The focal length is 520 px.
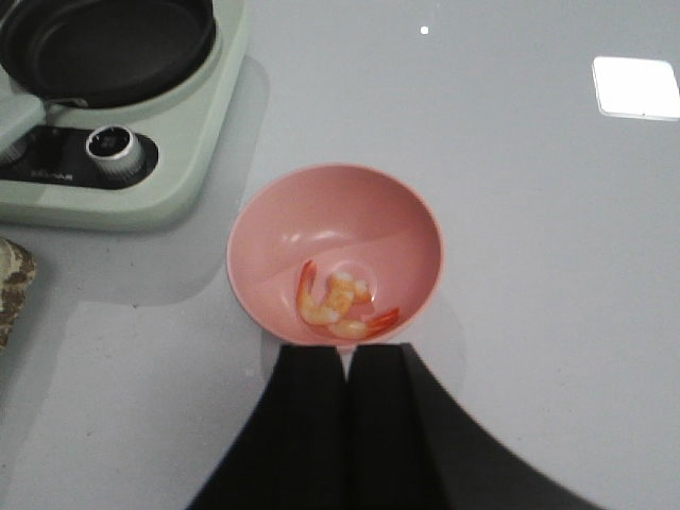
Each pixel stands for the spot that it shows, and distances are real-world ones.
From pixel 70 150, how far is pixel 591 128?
0.407m

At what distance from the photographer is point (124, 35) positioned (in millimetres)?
433

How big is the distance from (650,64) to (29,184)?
20.56 inches

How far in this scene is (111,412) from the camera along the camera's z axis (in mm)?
332

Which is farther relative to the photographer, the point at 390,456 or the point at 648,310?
the point at 648,310

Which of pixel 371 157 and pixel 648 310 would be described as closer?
pixel 648 310

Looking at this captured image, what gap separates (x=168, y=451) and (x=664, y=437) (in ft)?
0.980

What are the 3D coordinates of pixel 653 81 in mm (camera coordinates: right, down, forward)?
(282, -143, 469)

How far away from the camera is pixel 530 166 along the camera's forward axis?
16.70 inches

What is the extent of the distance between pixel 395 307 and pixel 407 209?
0.065m

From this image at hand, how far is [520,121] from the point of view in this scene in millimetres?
450

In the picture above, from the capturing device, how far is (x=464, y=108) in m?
0.459

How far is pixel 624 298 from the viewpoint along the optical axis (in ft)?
1.192

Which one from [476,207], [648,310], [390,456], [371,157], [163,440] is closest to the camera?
[390,456]

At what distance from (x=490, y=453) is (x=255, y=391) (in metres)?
0.278

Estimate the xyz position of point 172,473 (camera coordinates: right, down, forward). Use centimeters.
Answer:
(-9.7, 13.7, 31.3)

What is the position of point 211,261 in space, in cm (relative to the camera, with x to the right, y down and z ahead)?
(-9.2, 1.4, 38.6)

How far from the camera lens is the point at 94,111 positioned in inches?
15.09

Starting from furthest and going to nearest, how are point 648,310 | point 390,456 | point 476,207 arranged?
point 476,207 > point 648,310 > point 390,456

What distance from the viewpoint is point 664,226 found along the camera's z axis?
15.42 inches

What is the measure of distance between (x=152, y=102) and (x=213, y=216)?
0.306 ft

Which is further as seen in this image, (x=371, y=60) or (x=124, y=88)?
(x=371, y=60)

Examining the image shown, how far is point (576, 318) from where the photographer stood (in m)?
0.357
